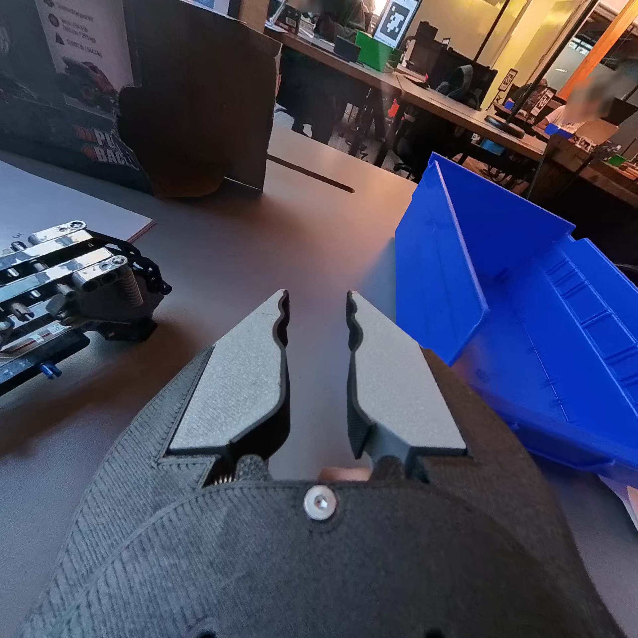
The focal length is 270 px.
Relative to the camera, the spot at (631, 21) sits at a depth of 3591 millimeters.
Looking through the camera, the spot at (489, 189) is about 327 millimeters away.
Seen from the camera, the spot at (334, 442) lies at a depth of 173 millimeters.
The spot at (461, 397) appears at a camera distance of 76 millimeters.
